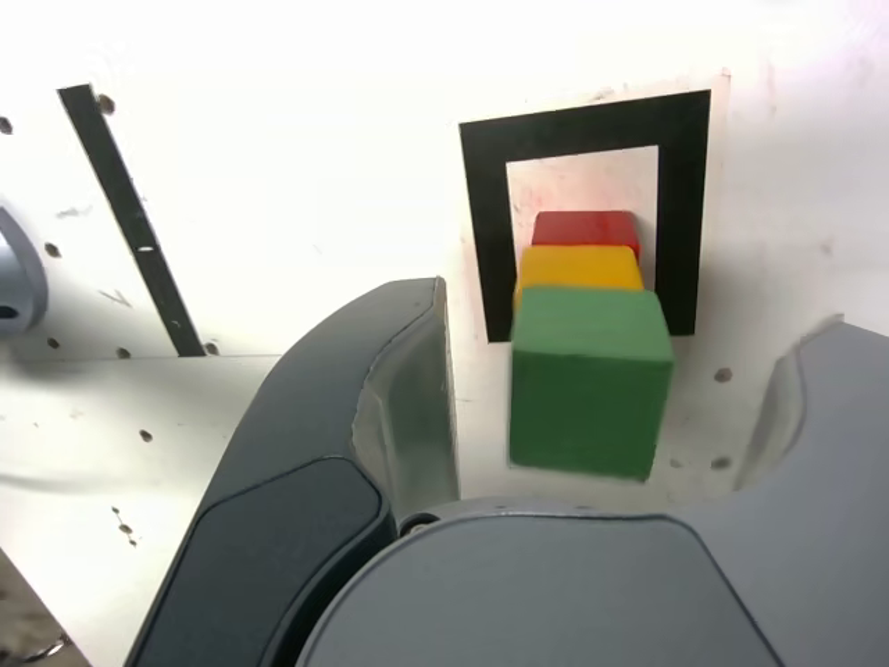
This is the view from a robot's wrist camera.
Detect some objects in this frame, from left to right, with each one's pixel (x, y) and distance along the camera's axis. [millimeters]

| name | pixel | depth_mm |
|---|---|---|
| red block | [588, 228] | 216 |
| yellow block | [600, 267] | 180 |

